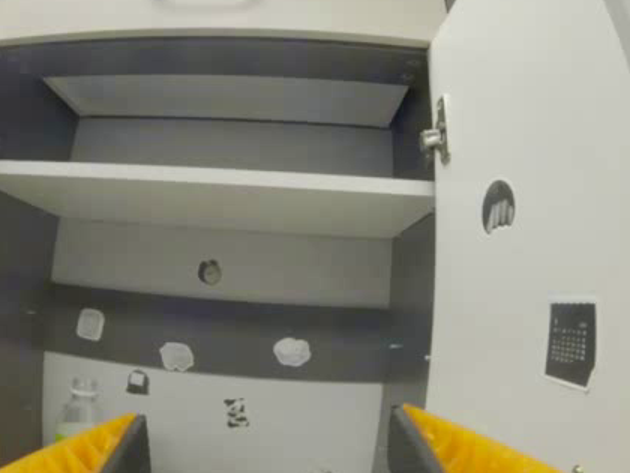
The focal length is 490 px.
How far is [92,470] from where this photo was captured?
10.3 centimetres

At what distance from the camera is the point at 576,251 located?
197 millimetres

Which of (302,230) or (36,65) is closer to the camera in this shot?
(36,65)

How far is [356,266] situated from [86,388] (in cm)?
45.7

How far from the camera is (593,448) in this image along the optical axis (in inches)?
6.15

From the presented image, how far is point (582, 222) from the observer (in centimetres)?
19.4

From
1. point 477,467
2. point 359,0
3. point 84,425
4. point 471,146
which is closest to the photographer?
point 477,467

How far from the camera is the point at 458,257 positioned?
14.03 inches

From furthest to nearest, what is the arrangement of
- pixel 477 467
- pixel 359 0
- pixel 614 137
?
1. pixel 359 0
2. pixel 614 137
3. pixel 477 467

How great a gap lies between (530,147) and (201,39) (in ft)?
1.108

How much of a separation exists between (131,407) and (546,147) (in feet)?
2.179

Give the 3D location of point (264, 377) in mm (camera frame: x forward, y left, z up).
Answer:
(662, 68, -230)

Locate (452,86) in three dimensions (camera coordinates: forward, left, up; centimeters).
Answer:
(38.0, -11.9, 14.2)

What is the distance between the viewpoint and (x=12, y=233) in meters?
0.515

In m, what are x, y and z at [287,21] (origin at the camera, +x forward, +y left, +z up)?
(0.425, 0.023, 0.236)

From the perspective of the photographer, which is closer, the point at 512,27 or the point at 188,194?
the point at 512,27

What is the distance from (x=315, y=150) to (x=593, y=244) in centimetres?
55.2

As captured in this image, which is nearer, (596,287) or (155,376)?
(596,287)

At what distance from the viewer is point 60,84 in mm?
540

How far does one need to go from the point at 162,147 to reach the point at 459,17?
488 mm

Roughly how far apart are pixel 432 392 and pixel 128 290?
0.475 meters

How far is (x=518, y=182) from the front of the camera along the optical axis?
0.855 ft

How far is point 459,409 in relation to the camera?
0.311 m
